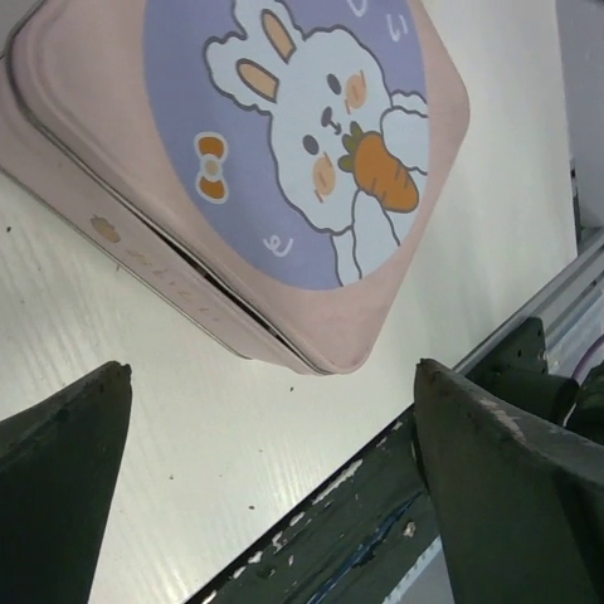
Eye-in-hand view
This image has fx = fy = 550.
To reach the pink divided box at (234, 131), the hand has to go left.
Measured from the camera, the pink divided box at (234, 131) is 7.8 inches away.
